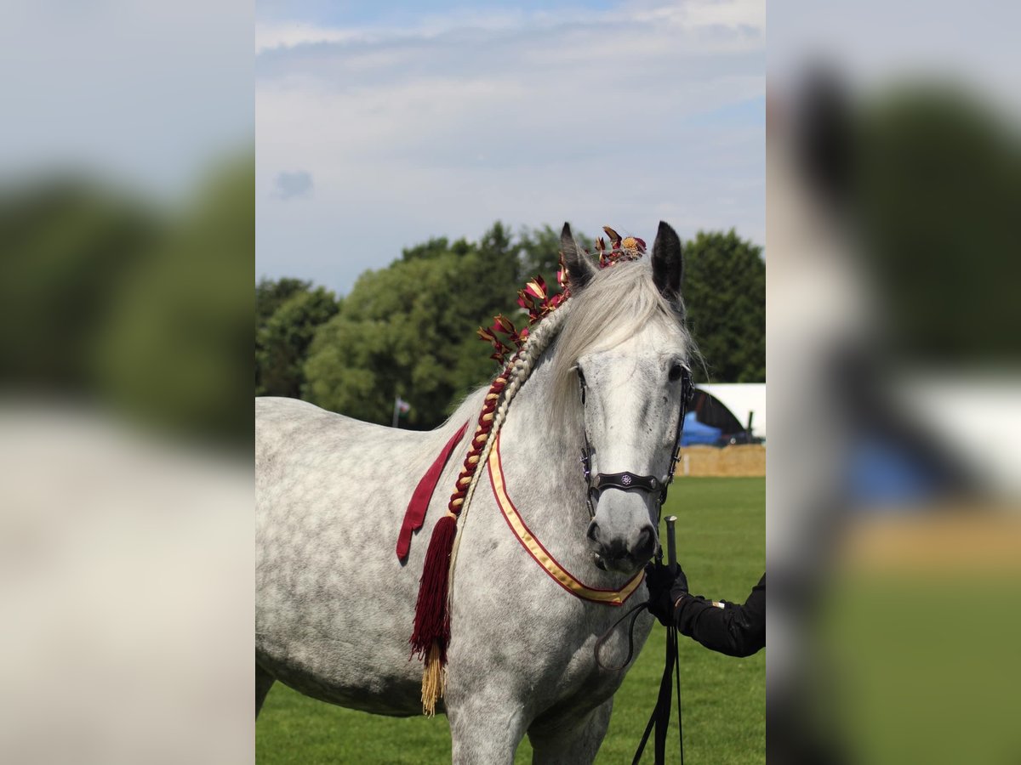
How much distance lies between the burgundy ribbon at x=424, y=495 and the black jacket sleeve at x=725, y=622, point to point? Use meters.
That's roughly 0.86 metres.
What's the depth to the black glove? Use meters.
Estimated at 3.24 metres.
